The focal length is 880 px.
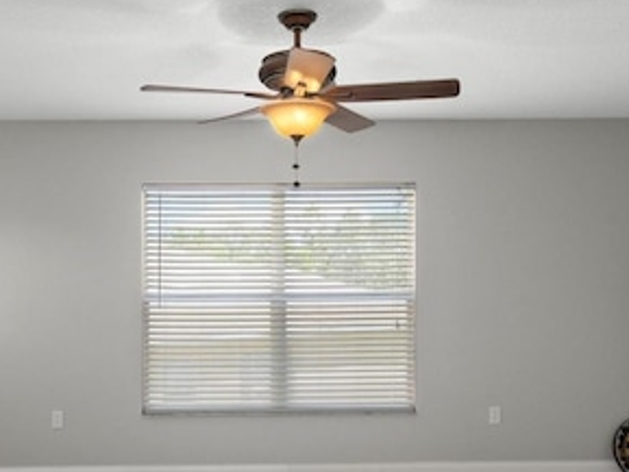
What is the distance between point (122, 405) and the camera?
5.73 meters

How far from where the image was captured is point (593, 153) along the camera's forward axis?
604cm

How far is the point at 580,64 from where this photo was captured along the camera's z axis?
4601 mm

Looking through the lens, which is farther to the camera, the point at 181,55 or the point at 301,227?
the point at 301,227

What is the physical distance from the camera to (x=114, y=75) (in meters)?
4.61

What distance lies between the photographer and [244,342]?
19.2 ft

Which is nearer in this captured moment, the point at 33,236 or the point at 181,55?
the point at 181,55

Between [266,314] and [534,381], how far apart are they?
1.86 m

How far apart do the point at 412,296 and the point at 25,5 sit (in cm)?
331

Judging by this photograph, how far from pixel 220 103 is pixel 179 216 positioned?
0.95 metres

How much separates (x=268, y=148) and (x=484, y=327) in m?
1.88

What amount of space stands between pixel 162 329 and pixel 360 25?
9.16 feet

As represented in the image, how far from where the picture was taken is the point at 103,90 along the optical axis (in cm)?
494

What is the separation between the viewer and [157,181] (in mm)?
5830

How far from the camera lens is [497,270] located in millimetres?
5969

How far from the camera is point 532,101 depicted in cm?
543

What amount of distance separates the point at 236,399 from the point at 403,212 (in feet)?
5.54

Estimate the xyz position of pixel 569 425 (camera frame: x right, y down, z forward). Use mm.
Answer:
(1709, 1277, 5938)

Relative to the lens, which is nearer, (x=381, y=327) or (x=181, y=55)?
(x=181, y=55)

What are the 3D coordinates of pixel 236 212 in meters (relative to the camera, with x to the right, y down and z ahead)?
(-0.53, -0.16, 5.90)

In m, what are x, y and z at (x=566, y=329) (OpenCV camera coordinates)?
(1.70, 0.63, 5.98)
